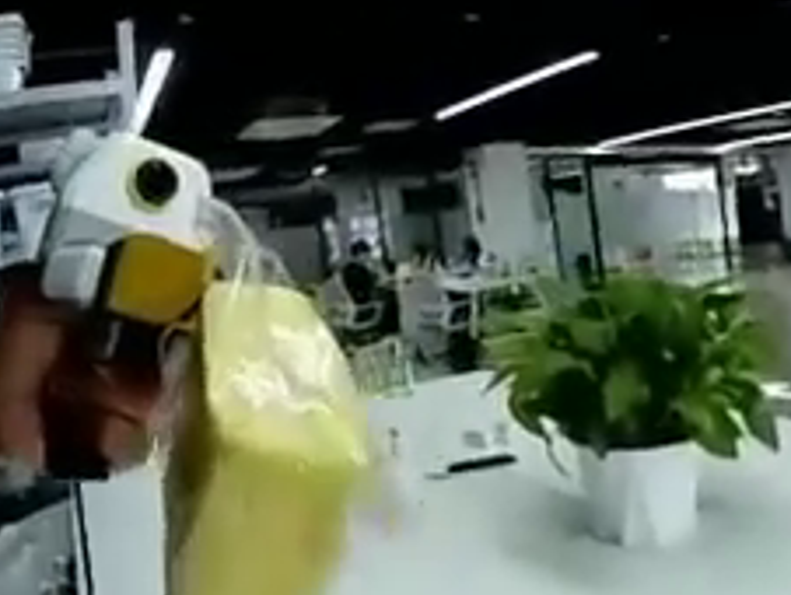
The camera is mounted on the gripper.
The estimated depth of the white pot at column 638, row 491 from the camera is 0.813 metres.
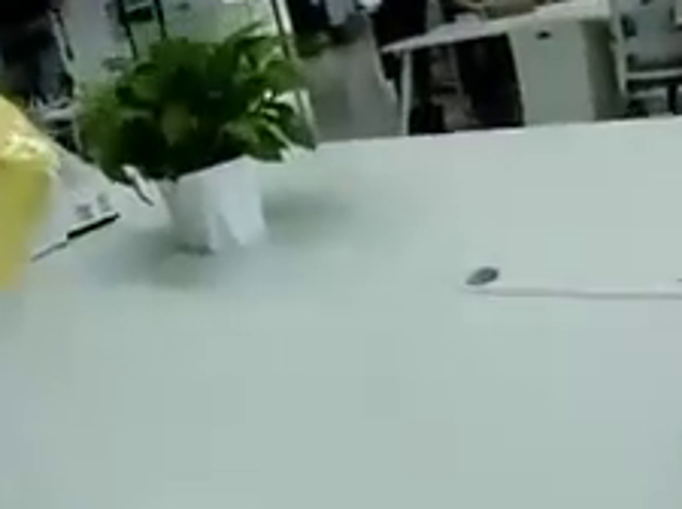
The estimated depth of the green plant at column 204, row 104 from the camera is 0.876 metres.
